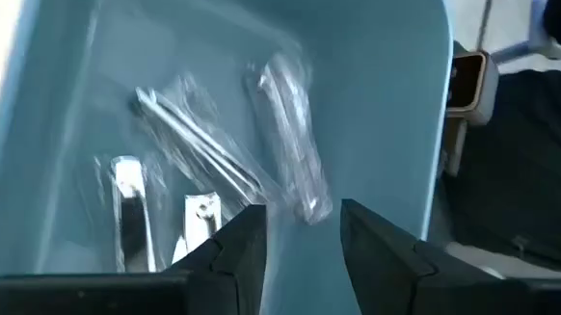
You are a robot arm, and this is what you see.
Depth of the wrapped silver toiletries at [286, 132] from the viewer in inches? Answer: 6.6 inches
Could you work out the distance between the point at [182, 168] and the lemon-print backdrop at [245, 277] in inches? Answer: I don't see any lemon-print backdrop in this image.
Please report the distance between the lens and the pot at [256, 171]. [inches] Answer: I can't tell, because I don't see any pot.
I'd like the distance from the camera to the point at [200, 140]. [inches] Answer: 5.8 inches
